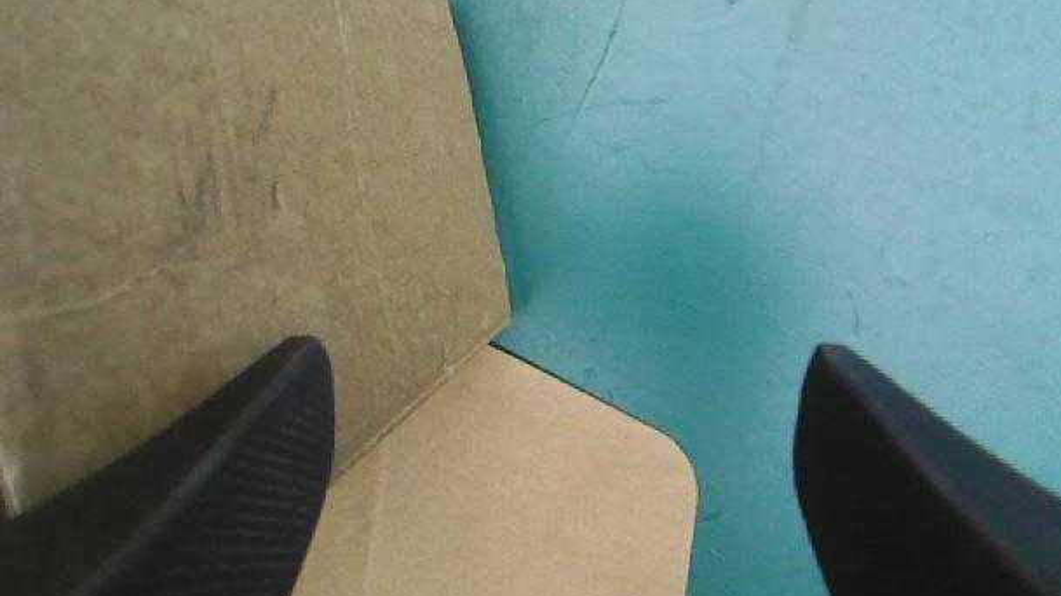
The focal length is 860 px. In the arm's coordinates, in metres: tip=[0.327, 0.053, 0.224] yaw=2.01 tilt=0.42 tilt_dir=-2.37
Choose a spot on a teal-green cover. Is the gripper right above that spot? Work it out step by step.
Teal-green cover: at (784, 60)
Spot straight below the gripper: (625, 295)
Offset right in the image ≈ 0.046 m
Offset up in the image ≈ 0.072 m
Image right, in the arm's axes = (cos(yaw), sin(yaw)) = (cos(2.01), sin(2.01)) = (-0.425, 0.905)
Image up, in the arm's axes = (-sin(yaw), cos(yaw)) = (-0.905, -0.425)
Move = offset right × image right + offset up × image up = 0.046 × (-0.425, 0.905) + 0.072 × (-0.905, -0.425) = (-0.085, 0.011) m
New position = tip + move = (0.327, 0.053) + (-0.085, 0.011) = (0.242, 0.064) m
Distance to move = √((-0.085)² + 0.011²) = 0.086 m
Lined up (within 0.02 m)? 0.086 ≥ 0.02, so no
